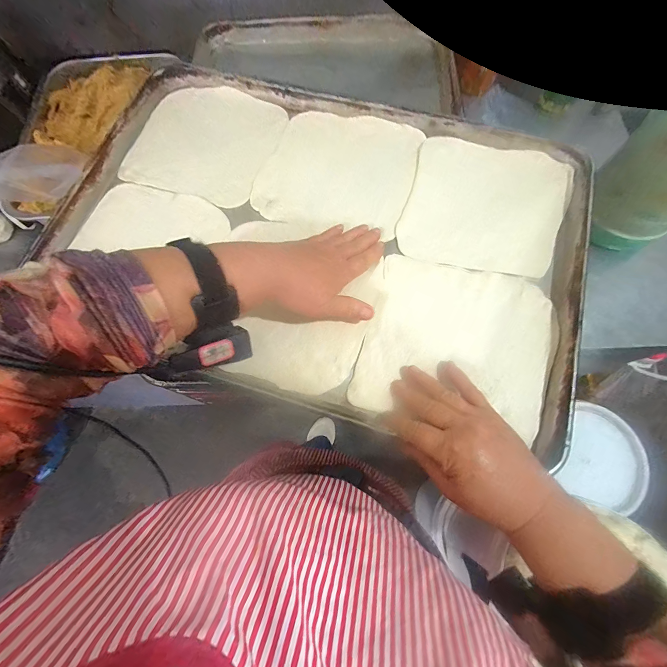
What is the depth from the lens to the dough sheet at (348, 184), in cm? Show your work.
Edges: (258, 173), (408, 199)
True span across the view ≈ 19.9 cm
Span in the image = √((408 - 258)² + (199 - 173)²) = 152 px
Focal length ≈ 320 px
Distance = focal length · true span / span in the image = 320 · 19.9 / 152 = 41.9 cm
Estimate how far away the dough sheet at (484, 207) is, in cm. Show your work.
Edges: (410, 193), (562, 220)
True span across the view ≈ 19.0 cm
Span in the image = √((562 - 410)² + (220 - 193)²) = 154 px
Distance = focal length · true span / span in the image = 320 · 19.0 / 154 = 39.5 cm
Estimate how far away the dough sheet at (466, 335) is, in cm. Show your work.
Edges: (367, 328), (548, 368)
True span across the view ≈ 19.7 cm
Span in the image = √((548 - 367)² + (368 - 328)²) = 185 px
Distance = focal length · true span / span in the image = 320 · 19.7 / 185 = 34.1 cm
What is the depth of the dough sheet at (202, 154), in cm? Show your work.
Edges: (146, 122), (262, 168)
True span across the view ≈ 17.2 cm
Span in the image = √((262 - 146)² + (168 - 122)²) = 125 px
Distance = focal length · true span / span in the image = 320 · 17.2 / 125 = 44.0 cm
